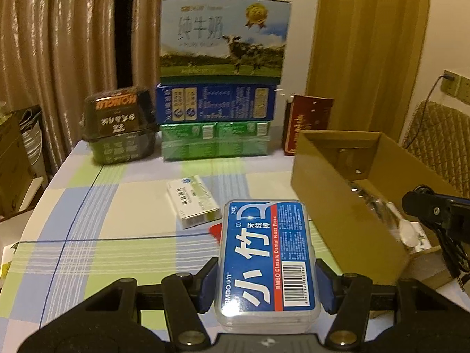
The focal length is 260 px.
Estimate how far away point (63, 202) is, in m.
0.437
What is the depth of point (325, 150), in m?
0.527
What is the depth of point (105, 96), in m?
0.477
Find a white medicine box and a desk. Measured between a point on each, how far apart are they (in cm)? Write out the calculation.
White medicine box: at (195, 201), depth ~ 45.4 cm
Desk: at (99, 222), depth ~ 41.2 cm
Gap across the image ~ 19.0 cm
Depth gap = 45.4 - 41.2 = 4.2 cm
Distance = sqrt(gap across the image**2 + depth gap**2) = sqrt(19.0**2 + 4.2**2) = 19.5 cm
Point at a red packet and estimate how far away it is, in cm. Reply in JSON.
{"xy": [213, 230], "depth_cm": 43.1}
